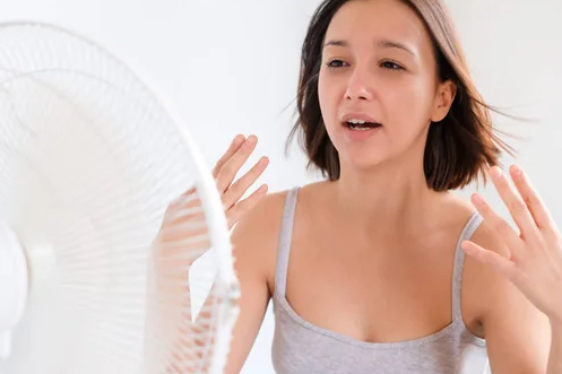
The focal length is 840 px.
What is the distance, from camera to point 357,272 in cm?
120

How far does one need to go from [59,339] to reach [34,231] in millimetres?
78

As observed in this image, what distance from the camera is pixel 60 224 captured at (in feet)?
1.91

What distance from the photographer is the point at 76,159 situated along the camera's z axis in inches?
22.5

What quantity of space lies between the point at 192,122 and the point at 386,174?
0.69m

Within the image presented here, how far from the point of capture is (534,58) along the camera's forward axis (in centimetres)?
200

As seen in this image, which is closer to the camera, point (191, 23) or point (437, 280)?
point (437, 280)

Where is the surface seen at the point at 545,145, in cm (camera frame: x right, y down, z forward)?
(63, -10, 201)

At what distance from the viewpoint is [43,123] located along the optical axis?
0.59 meters

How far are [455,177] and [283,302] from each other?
1.02 feet

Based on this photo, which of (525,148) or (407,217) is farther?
(525,148)

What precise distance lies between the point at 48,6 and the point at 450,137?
0.70 meters

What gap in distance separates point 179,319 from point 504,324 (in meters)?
0.63

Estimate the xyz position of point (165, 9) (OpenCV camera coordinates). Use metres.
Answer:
(-0.23, -0.35, 1.67)

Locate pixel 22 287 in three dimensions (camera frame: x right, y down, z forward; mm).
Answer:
(-180, 70, 581)

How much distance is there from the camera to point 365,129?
3.58 feet

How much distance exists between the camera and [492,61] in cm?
205

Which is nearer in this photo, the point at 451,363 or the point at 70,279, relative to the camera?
the point at 70,279

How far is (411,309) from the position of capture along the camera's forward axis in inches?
45.2

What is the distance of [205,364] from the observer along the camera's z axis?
1.66 ft

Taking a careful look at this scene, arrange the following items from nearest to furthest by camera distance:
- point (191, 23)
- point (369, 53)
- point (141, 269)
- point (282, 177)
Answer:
1. point (141, 269)
2. point (369, 53)
3. point (191, 23)
4. point (282, 177)

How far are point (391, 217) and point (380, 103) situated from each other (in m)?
0.20

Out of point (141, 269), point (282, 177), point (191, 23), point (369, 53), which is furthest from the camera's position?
point (282, 177)
